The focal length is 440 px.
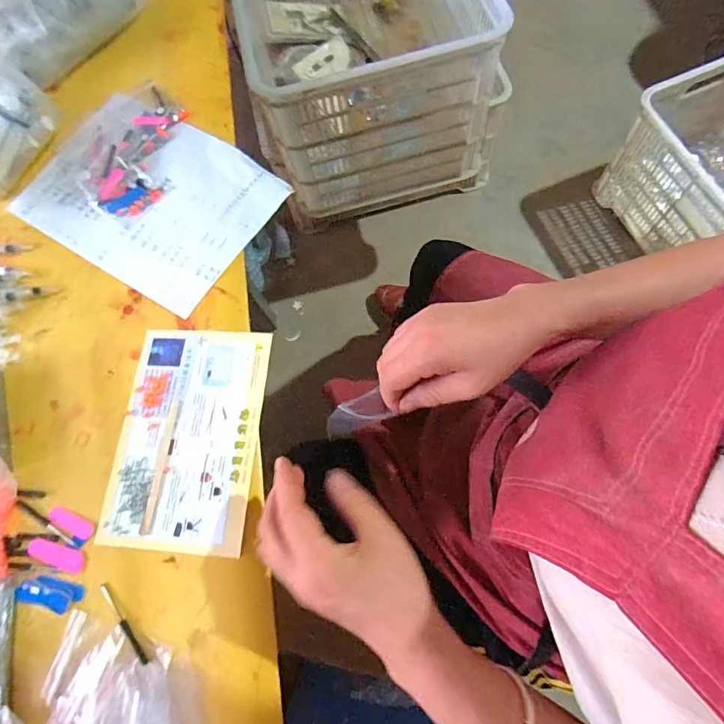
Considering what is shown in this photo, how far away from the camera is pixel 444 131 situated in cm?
81.3

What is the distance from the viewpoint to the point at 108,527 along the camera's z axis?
1.357 ft

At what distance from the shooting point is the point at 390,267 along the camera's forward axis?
1.215m

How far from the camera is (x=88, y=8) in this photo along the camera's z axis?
0.549 metres

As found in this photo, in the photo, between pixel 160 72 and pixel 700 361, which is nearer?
pixel 700 361

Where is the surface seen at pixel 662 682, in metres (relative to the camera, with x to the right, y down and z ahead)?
(0.121, 0.129, 0.185)

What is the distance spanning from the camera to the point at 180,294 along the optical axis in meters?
0.476

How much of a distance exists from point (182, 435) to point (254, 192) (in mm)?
285

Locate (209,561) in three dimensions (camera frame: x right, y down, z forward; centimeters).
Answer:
(-13.4, 17.4, 40.1)

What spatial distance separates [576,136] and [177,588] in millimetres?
1746

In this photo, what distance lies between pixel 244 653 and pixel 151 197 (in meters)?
0.483

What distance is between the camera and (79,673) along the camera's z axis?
1.247 ft

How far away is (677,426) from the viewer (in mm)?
236

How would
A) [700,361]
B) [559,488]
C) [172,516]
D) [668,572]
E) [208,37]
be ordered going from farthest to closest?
[208,37]
[172,516]
[559,488]
[700,361]
[668,572]

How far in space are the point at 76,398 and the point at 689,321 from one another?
52.8cm

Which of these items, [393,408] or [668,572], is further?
[393,408]

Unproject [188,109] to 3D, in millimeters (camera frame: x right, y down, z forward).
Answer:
(-224, -325, 557)

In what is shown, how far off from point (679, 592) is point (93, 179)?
0.648 m

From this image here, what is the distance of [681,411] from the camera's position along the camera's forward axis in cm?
23.9

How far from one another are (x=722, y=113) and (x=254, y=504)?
1.525 meters

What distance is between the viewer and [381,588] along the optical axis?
30.1 centimetres

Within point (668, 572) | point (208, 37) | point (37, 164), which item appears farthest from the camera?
point (208, 37)

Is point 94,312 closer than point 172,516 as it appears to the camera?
No
